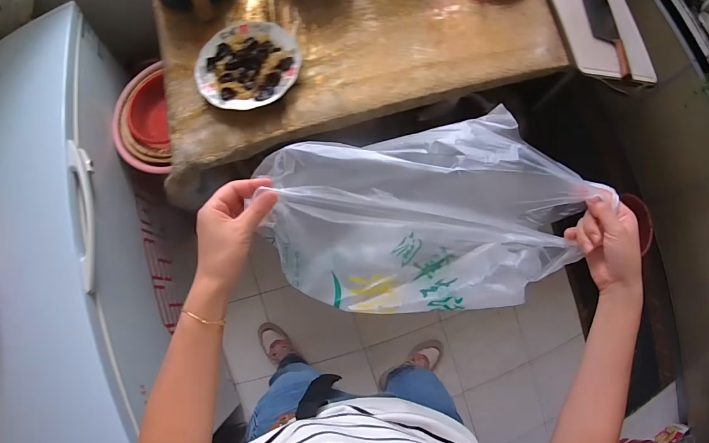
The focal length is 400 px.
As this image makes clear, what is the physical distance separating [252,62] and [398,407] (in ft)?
2.08

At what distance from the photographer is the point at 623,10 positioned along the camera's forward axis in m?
0.80

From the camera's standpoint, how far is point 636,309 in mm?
354

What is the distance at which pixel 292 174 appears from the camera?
0.46 m

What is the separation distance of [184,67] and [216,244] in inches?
19.16

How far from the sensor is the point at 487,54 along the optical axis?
0.76 meters

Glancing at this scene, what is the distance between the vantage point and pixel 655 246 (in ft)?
4.64

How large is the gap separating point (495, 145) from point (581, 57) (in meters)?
0.61

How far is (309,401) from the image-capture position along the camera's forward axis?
48.4cm

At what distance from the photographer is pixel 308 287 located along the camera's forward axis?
44.2 centimetres

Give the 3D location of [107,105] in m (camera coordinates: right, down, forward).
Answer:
(-0.676, -0.313, 0.896)

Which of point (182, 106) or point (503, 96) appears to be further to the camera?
point (503, 96)

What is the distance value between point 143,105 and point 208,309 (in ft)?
2.60

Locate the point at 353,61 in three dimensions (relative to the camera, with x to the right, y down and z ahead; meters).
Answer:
(-0.002, -0.314, 0.734)

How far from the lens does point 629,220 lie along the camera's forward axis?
1.246 ft

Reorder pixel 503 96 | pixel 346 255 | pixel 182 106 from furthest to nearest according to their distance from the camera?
pixel 503 96 → pixel 182 106 → pixel 346 255

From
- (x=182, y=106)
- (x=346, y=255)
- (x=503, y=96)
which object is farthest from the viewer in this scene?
(x=503, y=96)

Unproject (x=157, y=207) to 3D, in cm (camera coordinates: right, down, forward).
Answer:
(-57.2, -3.6, 105.1)

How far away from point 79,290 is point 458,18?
0.96m

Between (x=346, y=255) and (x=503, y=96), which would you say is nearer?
(x=346, y=255)

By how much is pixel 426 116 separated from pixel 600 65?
1.590ft

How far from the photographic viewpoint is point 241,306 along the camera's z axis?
1.38 m
